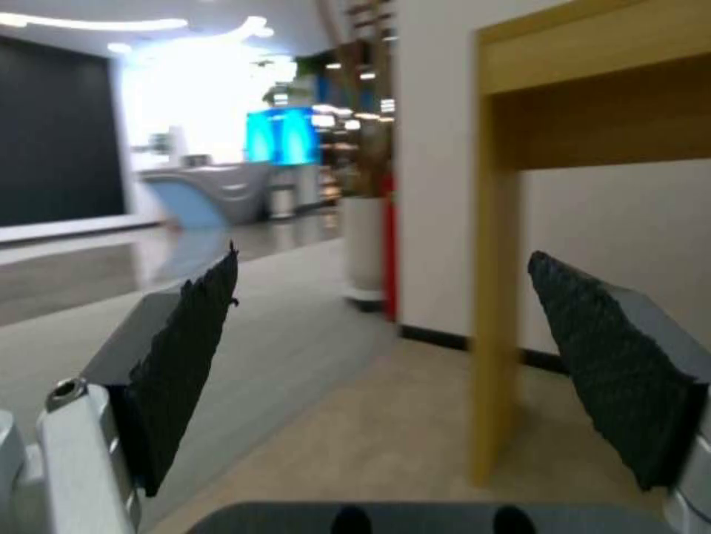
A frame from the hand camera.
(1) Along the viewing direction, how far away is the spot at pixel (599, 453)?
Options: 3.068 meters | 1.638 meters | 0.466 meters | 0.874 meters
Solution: 0.874 meters
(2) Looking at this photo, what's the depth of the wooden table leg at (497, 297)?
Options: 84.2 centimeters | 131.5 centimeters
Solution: 84.2 centimeters
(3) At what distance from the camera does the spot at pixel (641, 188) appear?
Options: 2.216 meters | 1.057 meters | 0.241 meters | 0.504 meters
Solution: 1.057 meters
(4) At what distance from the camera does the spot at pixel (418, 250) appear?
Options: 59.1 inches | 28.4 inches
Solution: 59.1 inches
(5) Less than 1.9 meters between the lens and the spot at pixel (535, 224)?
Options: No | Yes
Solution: Yes
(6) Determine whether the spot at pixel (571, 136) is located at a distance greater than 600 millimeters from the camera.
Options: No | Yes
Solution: Yes
